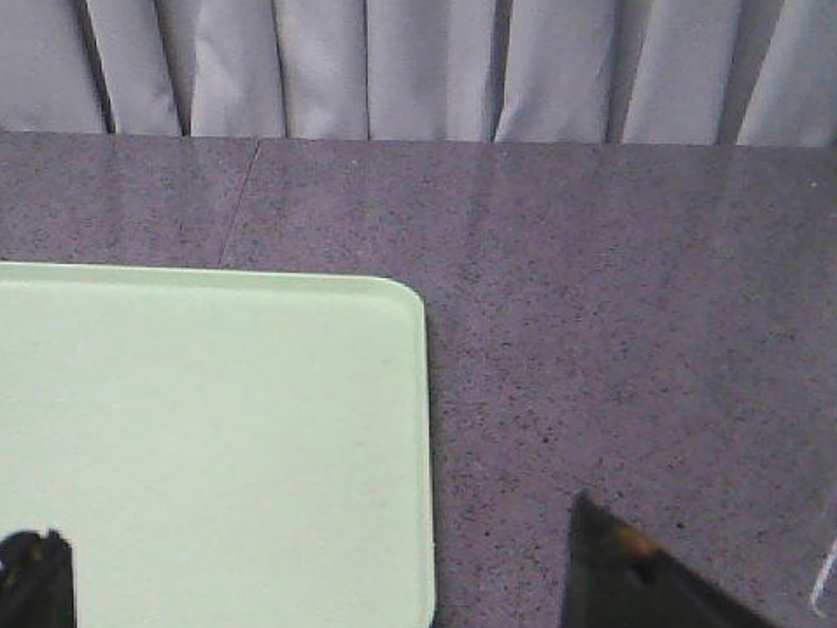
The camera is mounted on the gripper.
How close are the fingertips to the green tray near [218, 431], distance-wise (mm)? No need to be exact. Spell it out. three hundred one millimetres
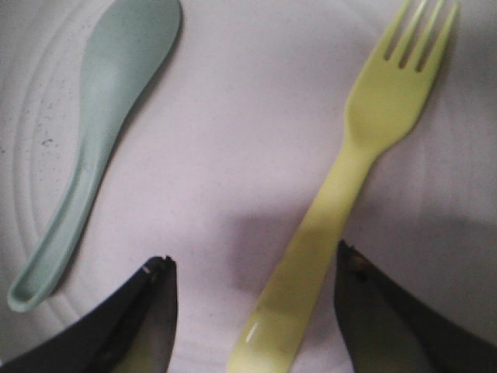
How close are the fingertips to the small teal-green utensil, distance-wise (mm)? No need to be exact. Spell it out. one hundred six millimetres
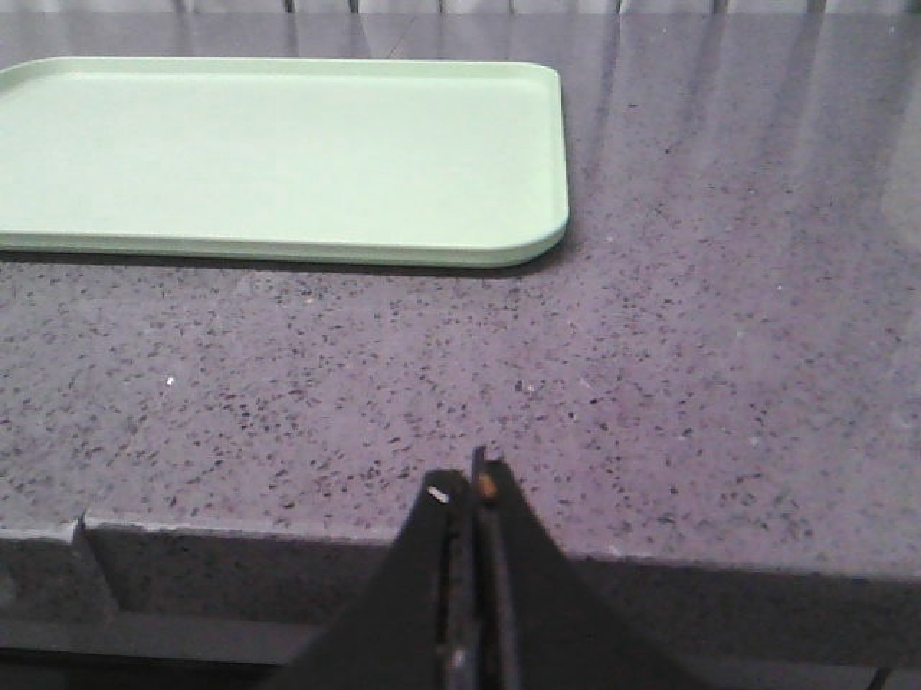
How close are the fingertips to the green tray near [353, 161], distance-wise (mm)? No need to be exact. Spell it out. two hundred eighty-four millimetres
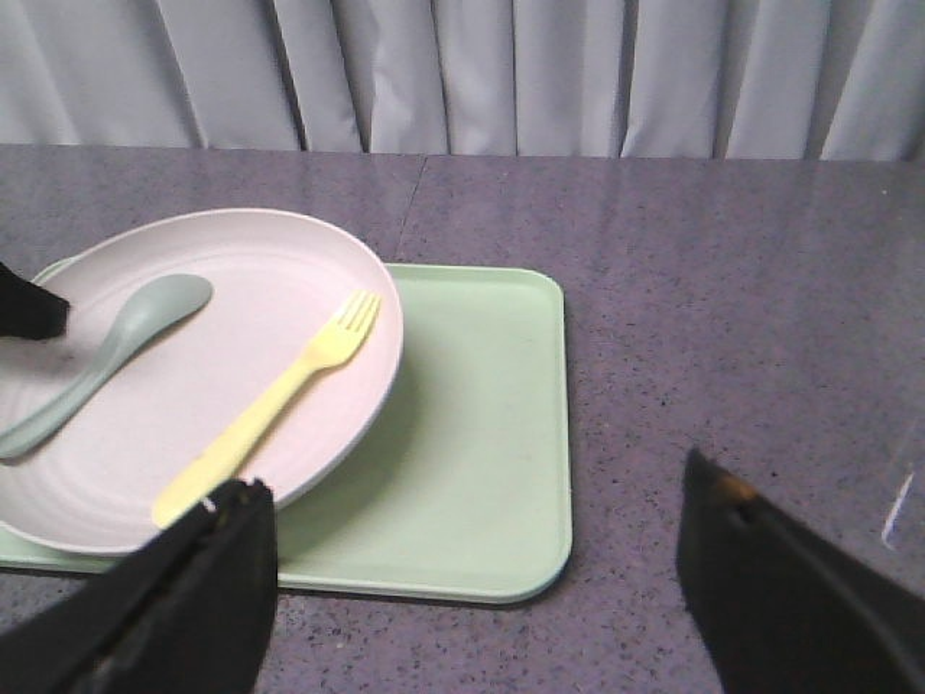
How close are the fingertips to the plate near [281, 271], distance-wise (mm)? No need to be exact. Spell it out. three hundred seventy-three millimetres
